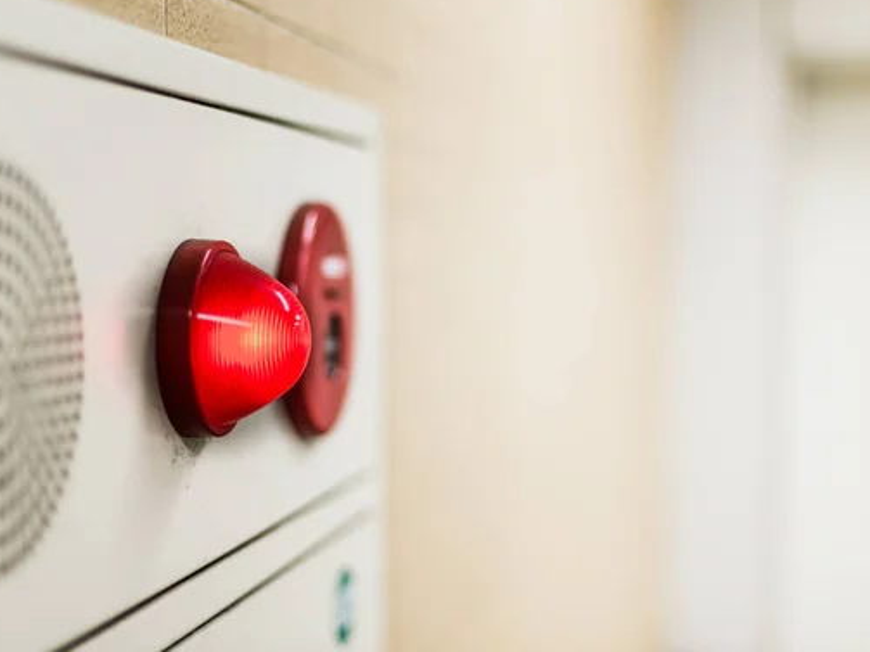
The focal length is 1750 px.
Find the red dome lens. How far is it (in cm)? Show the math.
Position in the image: (223, 339)
Opposite edges: (223, 242), (225, 433)
Size in pixels = √((225 - 223)² + (433 - 242)²) = 191 px
Real size ≈ 9.2 cm
Distance from the camera = focal length · real size / size in pixels = 1750 · 9.2 / 191 = 84.3 cm
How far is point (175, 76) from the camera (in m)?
0.84
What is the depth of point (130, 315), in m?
0.81
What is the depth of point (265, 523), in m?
0.94
